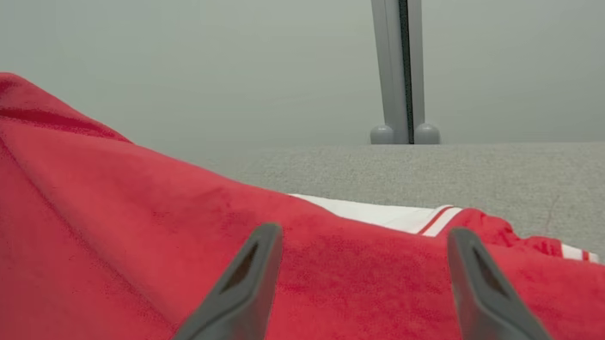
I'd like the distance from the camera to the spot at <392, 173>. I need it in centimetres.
32.1cm.

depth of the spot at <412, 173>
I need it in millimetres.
316mm.

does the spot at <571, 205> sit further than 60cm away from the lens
No.

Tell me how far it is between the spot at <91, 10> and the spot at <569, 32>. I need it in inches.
27.2in.

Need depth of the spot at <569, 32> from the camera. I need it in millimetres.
496mm.

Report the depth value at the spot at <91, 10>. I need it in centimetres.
71.9cm.

